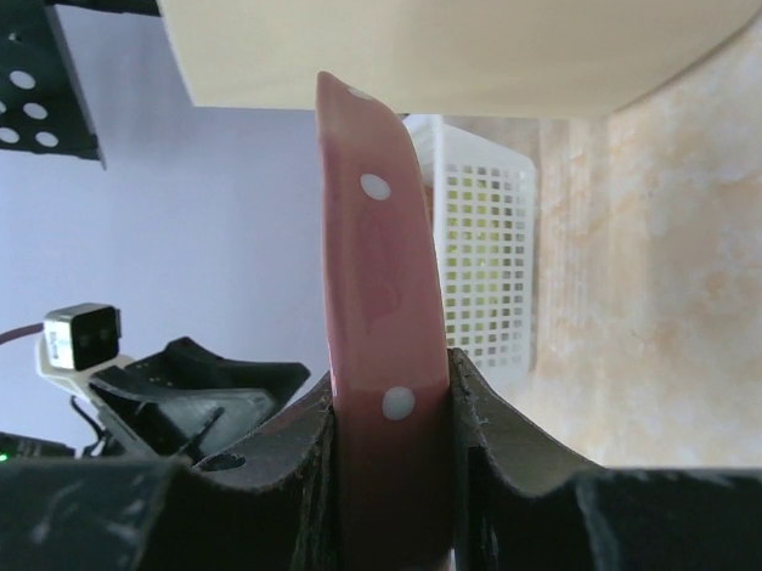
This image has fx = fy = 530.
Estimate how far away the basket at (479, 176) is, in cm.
43.8
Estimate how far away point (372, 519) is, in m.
0.099
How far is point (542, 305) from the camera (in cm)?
45.1
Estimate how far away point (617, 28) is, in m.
0.242
